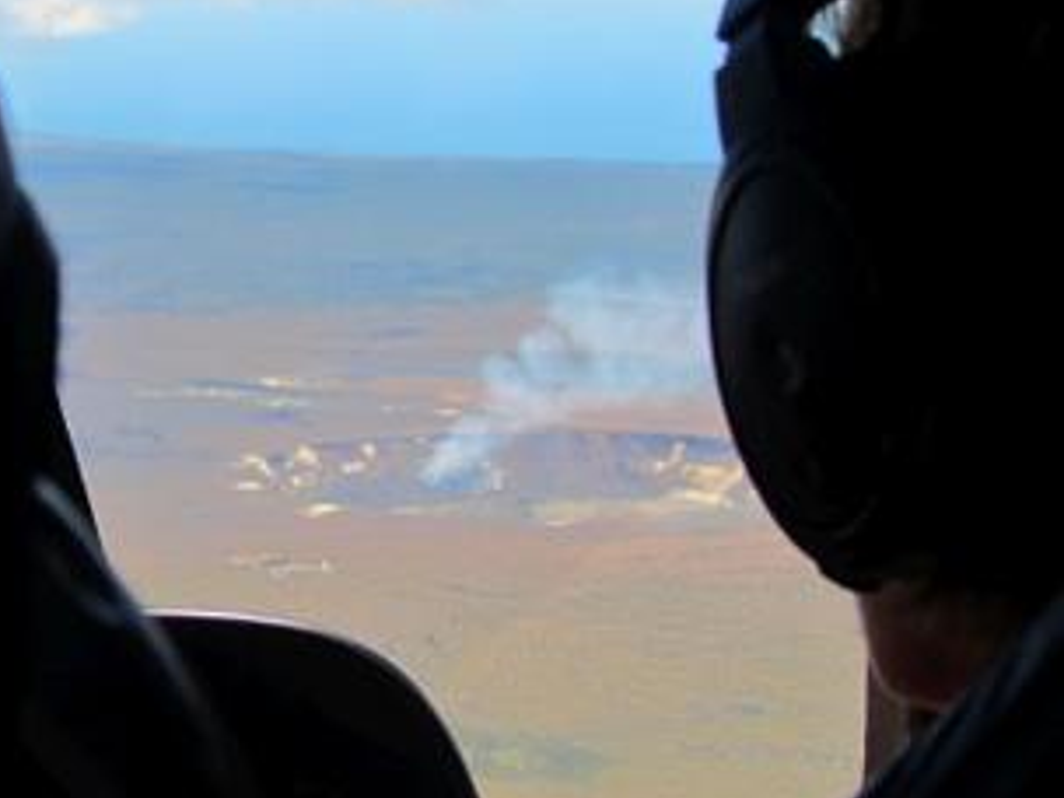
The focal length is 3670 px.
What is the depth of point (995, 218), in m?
0.778
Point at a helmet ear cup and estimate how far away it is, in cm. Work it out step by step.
Location: (799, 355)
Edges: (764, 155), (845, 579)
Span in pixels = sqrt((845 - 764)**2 + (579 - 155)**2) = 432 px
Physical span ~ 10.0 cm
Depth = focal length * physical span / span in pixels = 3670 * 10.0 / 432 = 85.0 cm
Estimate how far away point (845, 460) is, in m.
0.843
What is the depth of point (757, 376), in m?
0.875
